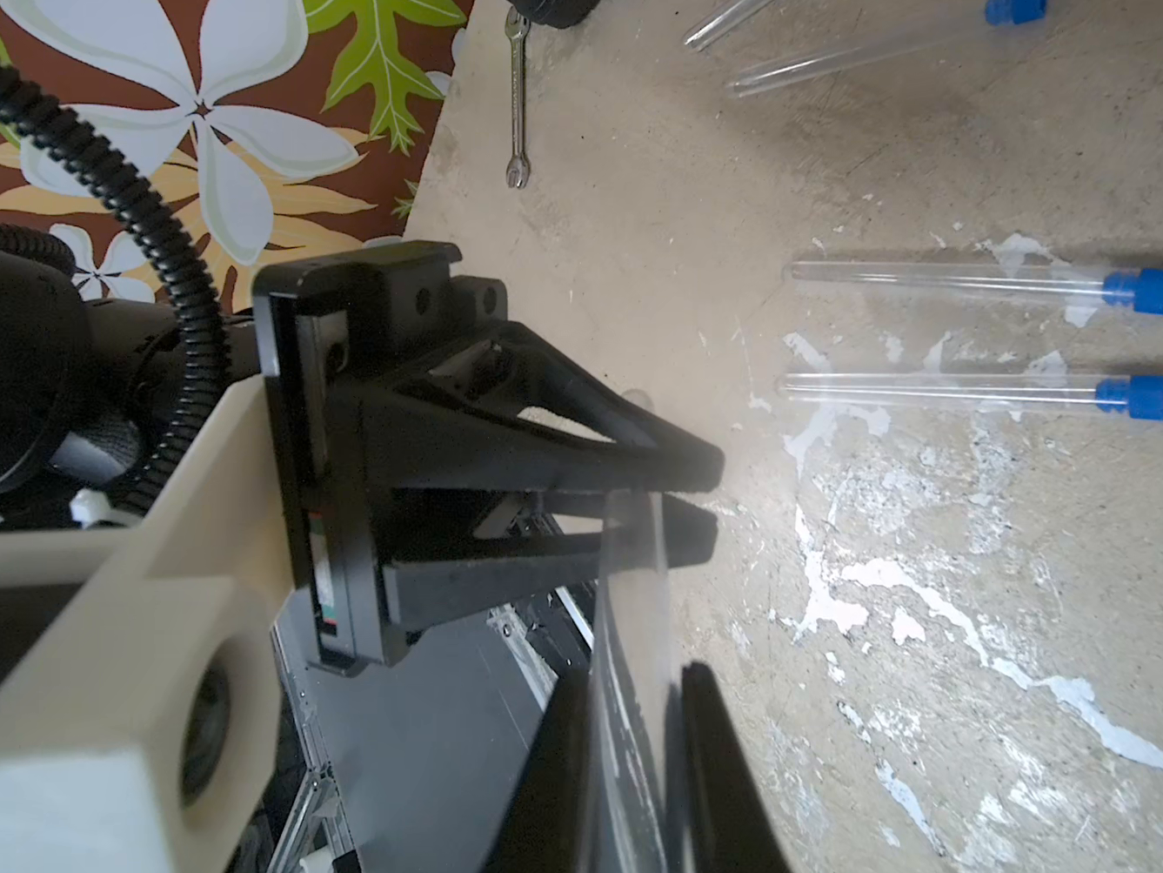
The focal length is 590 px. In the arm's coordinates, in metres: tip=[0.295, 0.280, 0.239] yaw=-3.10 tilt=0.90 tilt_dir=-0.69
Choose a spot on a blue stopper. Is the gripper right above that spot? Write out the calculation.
Blue stopper: at (1142, 291)
Spot straight below the gripper: (978, 528)
Offset right in the picture: about 0.061 m
Offset up in the picture: about 0.089 m
Picture right, in the arm's axes = (cos(yaw), sin(yaw)) = (cos(-3.10), sin(-3.10)) = (-0.999, -0.042)
Picture up, in the arm's axes = (-sin(yaw), cos(yaw)) = (0.042, -0.999)
Move = offset right * picture right + offset up * picture up = 0.061 * (-0.999, -0.042) + 0.089 * (0.042, -0.999) = (-0.057, -0.091) m
New position = tip + move = (0.295, 0.280) + (-0.057, -0.091) = (0.238, 0.189) m
Distance to move = sqrt((-0.057)^2 + (-0.091)^2) = 0.107 m
Lined up (within 0.02 m)? 0.107 >= 0.02, so no
